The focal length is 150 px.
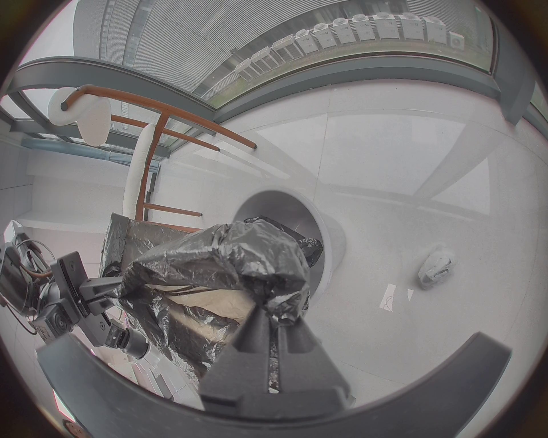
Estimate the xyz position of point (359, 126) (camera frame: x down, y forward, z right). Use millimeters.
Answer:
(-275, 357, 256)

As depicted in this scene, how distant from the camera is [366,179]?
350mm

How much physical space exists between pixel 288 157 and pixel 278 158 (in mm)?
48

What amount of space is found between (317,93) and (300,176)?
345 mm

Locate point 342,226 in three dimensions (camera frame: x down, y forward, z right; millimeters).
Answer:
(20, 386, 188)

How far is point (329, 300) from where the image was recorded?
38.0 centimetres

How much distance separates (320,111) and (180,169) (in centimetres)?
135.2

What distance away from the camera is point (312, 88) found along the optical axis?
0.46 m

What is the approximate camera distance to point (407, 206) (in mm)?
281

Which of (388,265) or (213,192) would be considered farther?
(213,192)

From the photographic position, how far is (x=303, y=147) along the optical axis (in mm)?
475

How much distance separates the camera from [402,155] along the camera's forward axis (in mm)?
288

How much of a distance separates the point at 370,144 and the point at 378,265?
324 millimetres

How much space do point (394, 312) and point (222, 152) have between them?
39.77 inches

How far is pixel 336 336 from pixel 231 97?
118.7 centimetres

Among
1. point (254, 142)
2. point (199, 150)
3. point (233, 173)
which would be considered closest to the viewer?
point (254, 142)

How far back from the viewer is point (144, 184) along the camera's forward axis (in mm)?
410

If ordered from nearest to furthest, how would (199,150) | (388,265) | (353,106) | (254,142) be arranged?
(388,265)
(353,106)
(254,142)
(199,150)

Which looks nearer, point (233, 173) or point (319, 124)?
point (319, 124)

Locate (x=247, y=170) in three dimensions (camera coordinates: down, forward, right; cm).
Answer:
(-21.8, 64.1, -11.9)

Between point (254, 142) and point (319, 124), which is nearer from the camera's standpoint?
point (319, 124)

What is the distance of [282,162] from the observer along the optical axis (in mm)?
525

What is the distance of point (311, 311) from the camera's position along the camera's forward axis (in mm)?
409
